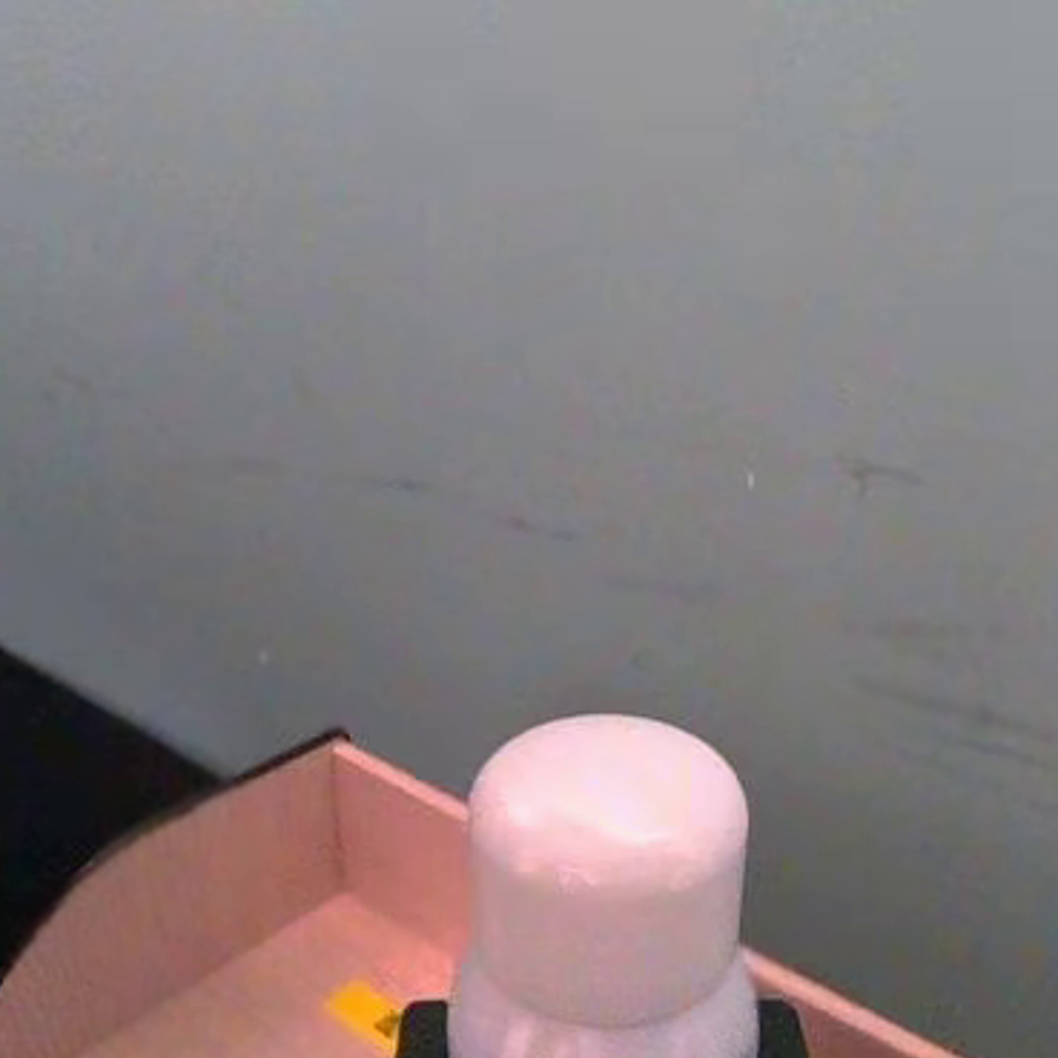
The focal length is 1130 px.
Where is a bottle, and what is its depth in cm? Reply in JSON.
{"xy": [600, 996], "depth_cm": 12.9}
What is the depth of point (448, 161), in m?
0.340
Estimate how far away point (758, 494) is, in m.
0.316
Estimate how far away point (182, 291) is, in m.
0.448
